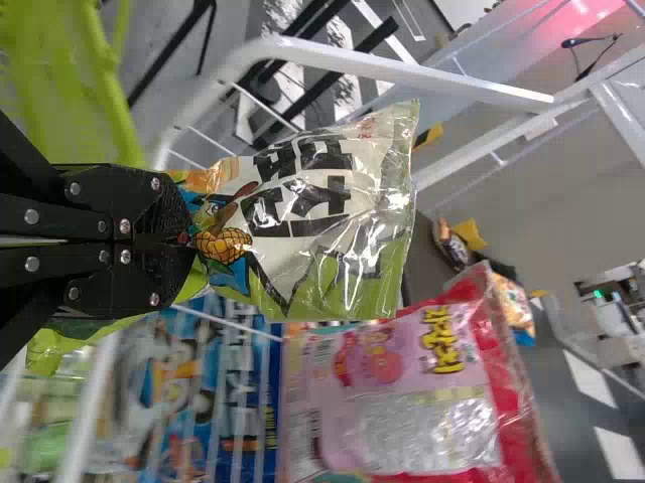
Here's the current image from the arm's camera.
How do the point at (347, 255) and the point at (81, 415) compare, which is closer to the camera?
The point at (347, 255) is closest.

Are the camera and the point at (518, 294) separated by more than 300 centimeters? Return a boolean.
False

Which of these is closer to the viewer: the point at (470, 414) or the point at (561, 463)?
The point at (470, 414), by the look of it.

